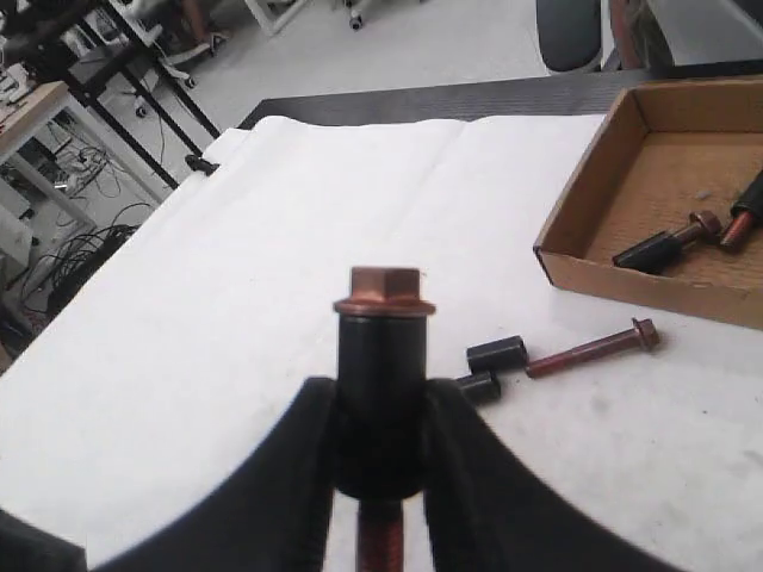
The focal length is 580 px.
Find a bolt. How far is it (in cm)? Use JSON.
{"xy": [645, 336], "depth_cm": 31.8}
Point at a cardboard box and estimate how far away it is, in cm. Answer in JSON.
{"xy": [680, 142], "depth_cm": 41.5}
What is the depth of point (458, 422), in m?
0.096
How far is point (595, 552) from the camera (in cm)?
6.4
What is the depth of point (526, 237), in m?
0.426
